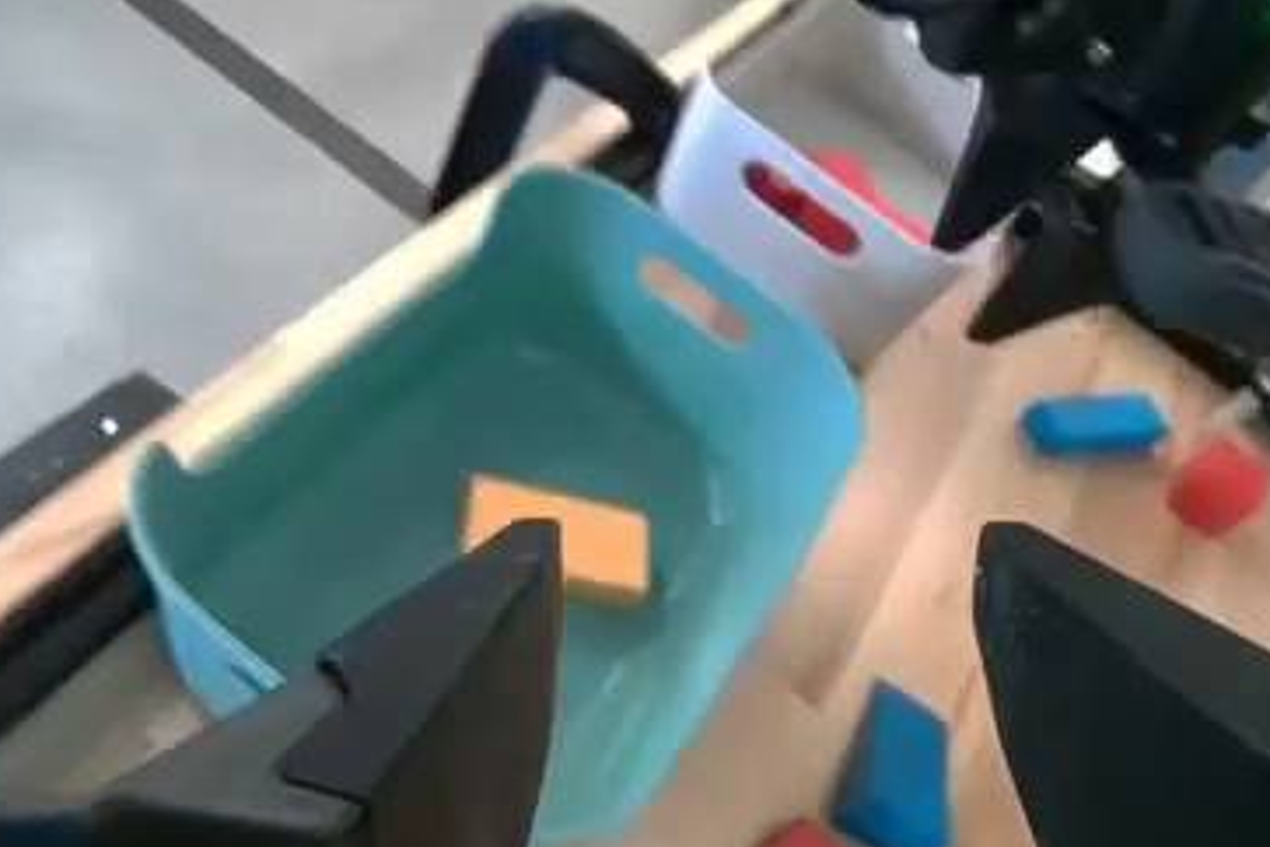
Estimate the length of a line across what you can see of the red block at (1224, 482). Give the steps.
Real size ≈ 4.3 cm
Edge pixels: (1184, 523), (1251, 456)
Size in the image = √((1251 − 1184)² + (523 − 456)²) = 95 px
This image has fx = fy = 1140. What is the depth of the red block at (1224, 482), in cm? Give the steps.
Distance = focal length × real size / size in the image = 1140 × 4.3 / 95 = 51.6 cm
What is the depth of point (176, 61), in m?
1.610
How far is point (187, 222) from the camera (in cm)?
144.8
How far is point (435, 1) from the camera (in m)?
1.928
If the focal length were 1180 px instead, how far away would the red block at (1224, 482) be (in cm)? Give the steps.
Distance = focal length × real size / size in the image = 1180 × 4.3 / 95 = 53.4 cm
